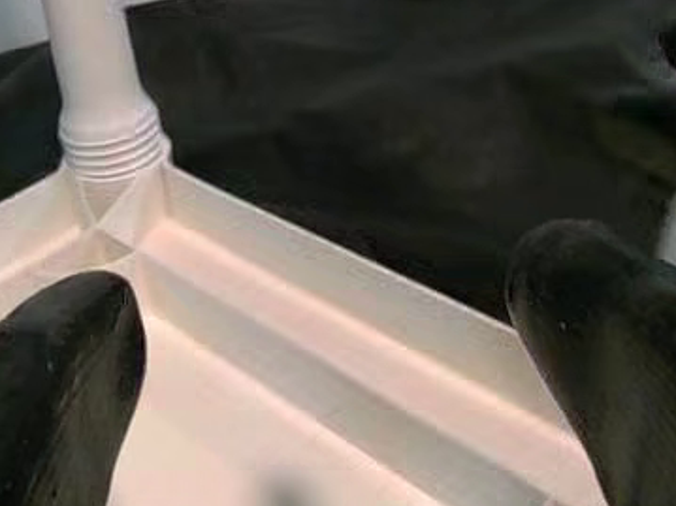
Estimate how far from the lens pixel (494, 192) is. Use cm.
Answer: About 38.3cm.
Can you see whether pixel (46, 371) or pixel (83, 262) is farther from the camera?
Answer: I think pixel (83, 262).
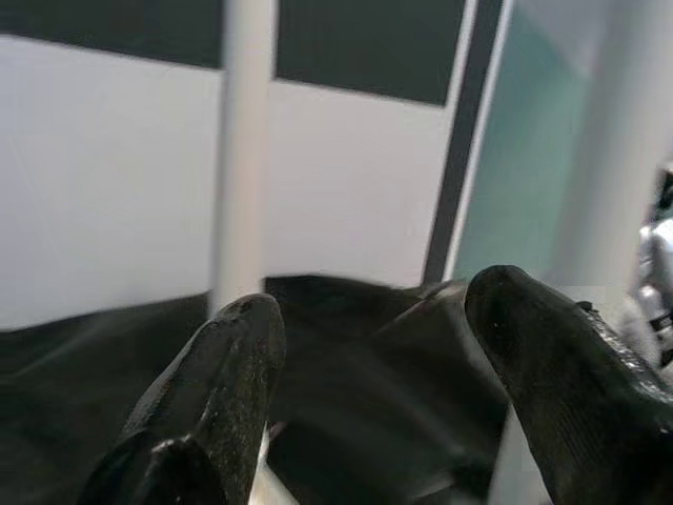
Estimate how far from the lens pixel (243, 347) is. Use cm.
Answer: About 7.4cm.
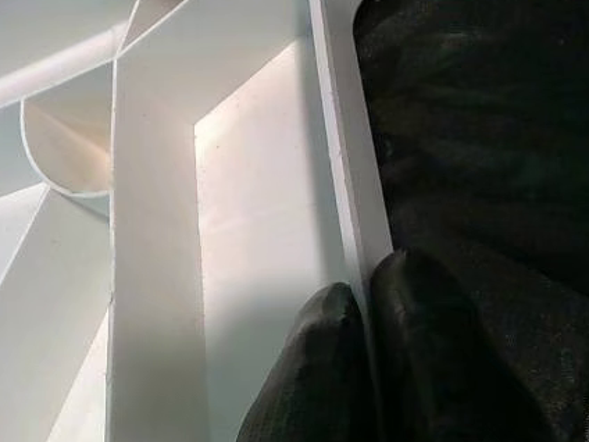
Estimate how far from the lens pixel (532, 339) is. Use cm.
Answer: About 11.4cm.
